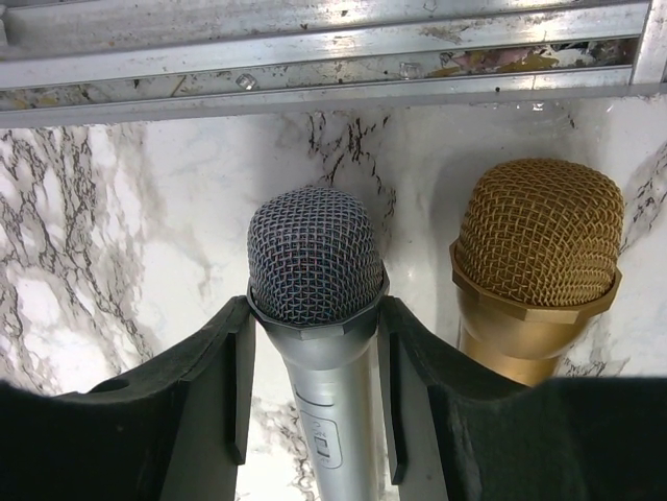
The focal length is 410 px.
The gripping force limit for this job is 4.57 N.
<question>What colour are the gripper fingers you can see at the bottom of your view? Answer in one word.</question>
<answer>Black</answer>
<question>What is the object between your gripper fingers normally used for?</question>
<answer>It is a microphone, normally used to pick up a voice or other sound so it can be amplified or recorded.</answer>
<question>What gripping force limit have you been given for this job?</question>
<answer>4.57 N</answer>
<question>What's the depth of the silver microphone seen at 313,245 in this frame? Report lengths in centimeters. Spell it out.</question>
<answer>Twelve centimetres</answer>
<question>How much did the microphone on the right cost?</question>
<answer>I can't tell its price from the photo.</answer>
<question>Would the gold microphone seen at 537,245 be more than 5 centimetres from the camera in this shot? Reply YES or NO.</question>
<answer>YES</answer>
